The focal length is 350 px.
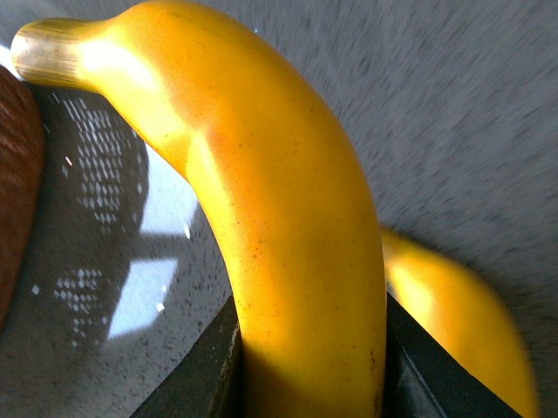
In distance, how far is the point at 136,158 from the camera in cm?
21.3

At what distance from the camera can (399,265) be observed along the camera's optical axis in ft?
0.493

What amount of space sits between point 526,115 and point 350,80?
77 mm

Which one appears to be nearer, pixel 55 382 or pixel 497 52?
pixel 497 52

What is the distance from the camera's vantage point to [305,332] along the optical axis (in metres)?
0.066

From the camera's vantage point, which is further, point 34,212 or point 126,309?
point 34,212

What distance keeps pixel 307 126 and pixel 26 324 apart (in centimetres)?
26.7

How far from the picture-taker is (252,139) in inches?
2.61

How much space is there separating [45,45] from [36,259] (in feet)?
0.637

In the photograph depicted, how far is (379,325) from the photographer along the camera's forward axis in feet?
0.227

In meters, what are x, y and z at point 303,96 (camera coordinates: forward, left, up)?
(0.070, -0.005, 0.024)

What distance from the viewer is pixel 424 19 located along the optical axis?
0.159 meters

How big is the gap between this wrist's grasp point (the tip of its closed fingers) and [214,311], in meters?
0.104

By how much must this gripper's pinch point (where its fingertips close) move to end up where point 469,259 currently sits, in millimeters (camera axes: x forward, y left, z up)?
(46, -73, 2)

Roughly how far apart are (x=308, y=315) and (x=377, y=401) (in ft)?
0.079

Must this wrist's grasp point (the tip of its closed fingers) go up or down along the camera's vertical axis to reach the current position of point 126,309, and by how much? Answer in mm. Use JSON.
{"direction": "down", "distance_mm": 37}

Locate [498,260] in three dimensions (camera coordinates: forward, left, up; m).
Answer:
(0.143, -0.091, -0.020)

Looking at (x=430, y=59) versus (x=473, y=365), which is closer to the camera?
(x=473, y=365)

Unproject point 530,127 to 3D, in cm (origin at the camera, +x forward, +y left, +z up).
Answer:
(14.3, -10.4, 3.5)

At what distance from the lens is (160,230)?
20.4cm

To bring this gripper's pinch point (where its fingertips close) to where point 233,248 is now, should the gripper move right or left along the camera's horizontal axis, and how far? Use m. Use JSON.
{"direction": "left", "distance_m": 0.017}

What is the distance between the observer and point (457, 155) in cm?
15.1

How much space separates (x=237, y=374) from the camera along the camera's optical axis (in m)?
0.073

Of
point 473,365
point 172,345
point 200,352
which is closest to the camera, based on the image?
point 200,352

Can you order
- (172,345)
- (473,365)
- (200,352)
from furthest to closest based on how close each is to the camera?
(172,345)
(473,365)
(200,352)

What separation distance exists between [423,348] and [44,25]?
0.129m
